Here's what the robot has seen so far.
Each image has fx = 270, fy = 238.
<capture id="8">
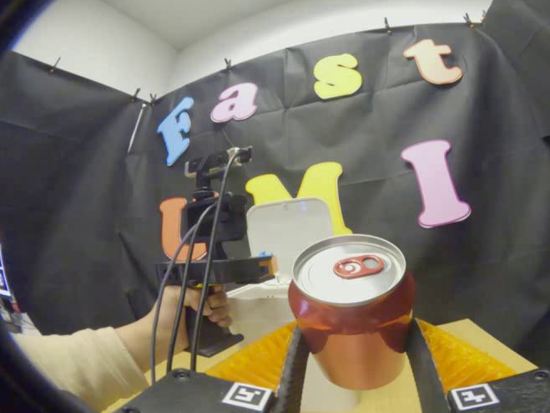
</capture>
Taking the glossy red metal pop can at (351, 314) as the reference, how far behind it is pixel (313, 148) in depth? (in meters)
by 0.82 m

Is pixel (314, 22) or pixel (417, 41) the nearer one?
I'd say pixel (417, 41).

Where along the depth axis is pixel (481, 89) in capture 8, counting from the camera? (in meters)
Looks like 0.61 m.

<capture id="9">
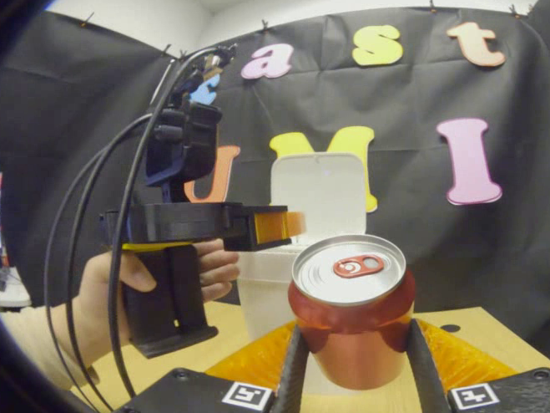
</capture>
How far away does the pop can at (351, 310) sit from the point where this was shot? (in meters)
Close to 0.09 m.

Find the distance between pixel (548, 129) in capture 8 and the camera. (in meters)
The depth is 0.44 m.

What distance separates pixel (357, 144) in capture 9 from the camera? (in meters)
Estimated at 0.79 m.

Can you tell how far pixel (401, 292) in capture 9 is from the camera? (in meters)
I'd say 0.10 m.

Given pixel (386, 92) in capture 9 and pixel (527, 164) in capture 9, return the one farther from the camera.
pixel (386, 92) in capture 9

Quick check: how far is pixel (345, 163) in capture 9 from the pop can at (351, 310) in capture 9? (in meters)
Approximately 0.45 m.

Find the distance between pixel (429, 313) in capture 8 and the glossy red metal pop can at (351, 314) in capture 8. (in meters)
Straight line: 0.79 m.

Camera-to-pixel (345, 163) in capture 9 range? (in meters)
0.50 m or so.

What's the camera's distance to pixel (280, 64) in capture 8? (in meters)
Somewhere near 1.08 m.

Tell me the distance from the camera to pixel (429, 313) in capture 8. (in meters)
It's roughly 0.67 m from the lens.

